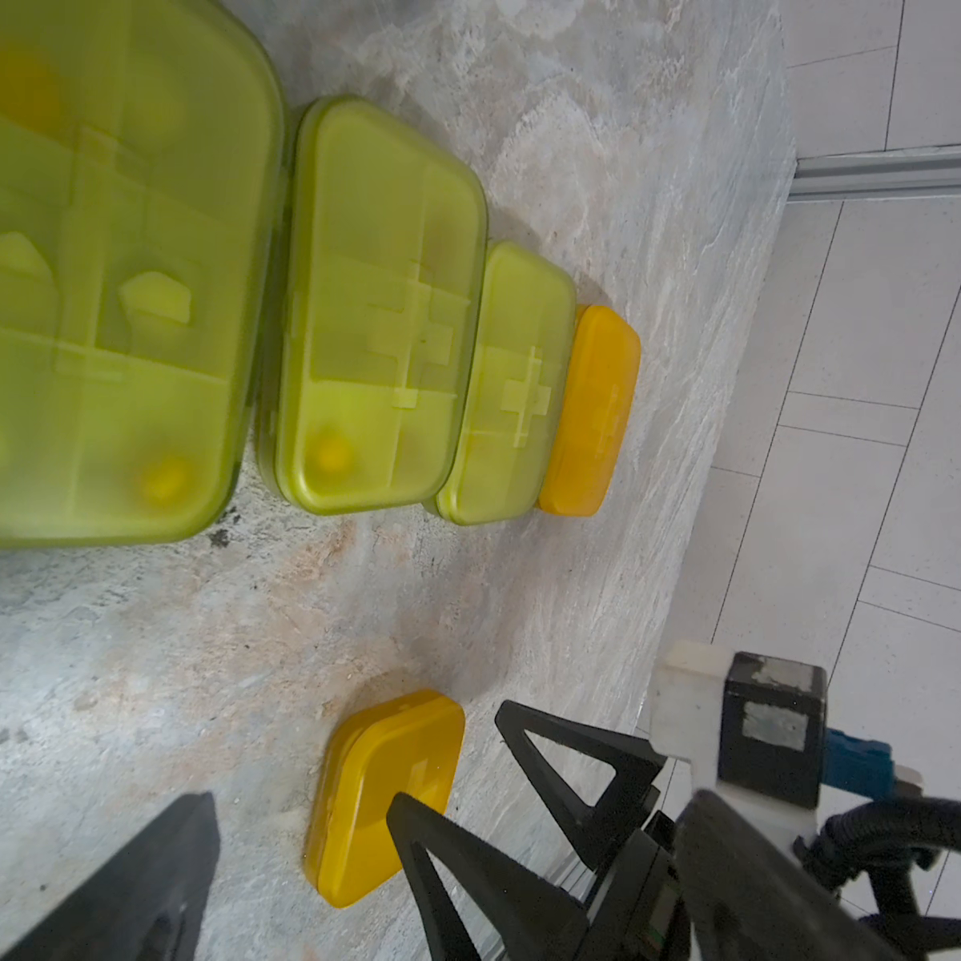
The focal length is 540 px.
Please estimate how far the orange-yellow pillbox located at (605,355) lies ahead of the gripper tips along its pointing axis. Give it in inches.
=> about 7.6 inches
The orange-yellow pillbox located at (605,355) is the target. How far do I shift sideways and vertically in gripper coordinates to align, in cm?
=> right: 7.5 centimetres and up: 3.3 centimetres
